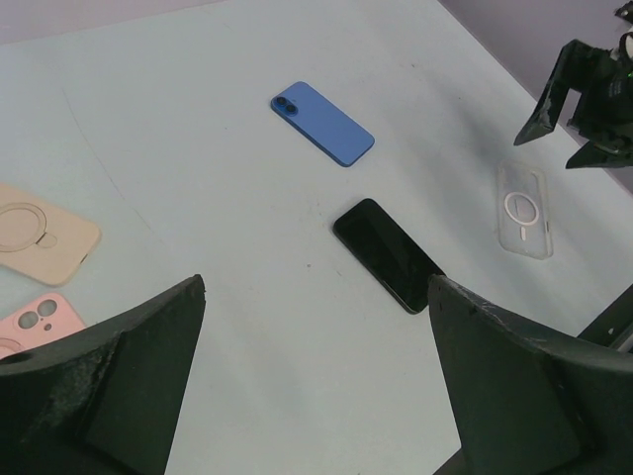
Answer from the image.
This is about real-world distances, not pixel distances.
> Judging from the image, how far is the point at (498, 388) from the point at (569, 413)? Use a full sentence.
The segment joining the point at (498, 388) and the point at (569, 413) has a length of 1.0 inches.
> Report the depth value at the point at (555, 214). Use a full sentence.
Looking through the camera, the point at (555, 214) is about 22.0 inches away.
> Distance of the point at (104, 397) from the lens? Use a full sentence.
Relative to the camera, the point at (104, 397) sits at a depth of 3.2 inches.
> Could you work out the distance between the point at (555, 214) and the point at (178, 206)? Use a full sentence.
The point at (178, 206) lies at a distance from the point at (555, 214) of about 20.4 inches.
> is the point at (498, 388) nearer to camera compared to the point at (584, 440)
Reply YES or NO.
NO.
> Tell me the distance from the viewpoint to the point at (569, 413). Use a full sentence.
The point at (569, 413) appears at a camera distance of 2.6 inches.
